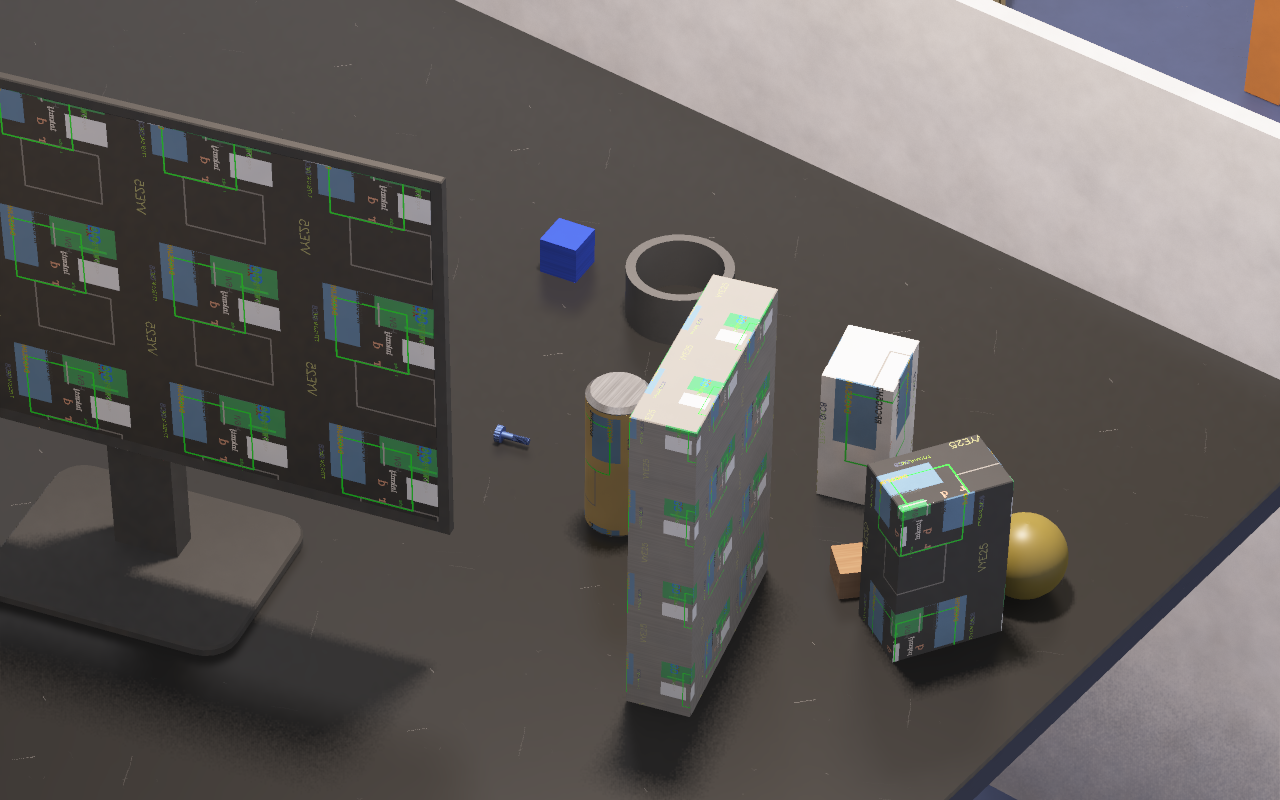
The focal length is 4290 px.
The can at (609, 450) sits 11 feet from the camera.
Seen from the camera, point (882, 642) lies at a depth of 11 feet.
In the real scene, the can at (609, 450) and point (1242, 671) are separated by 3 feet, point to point.
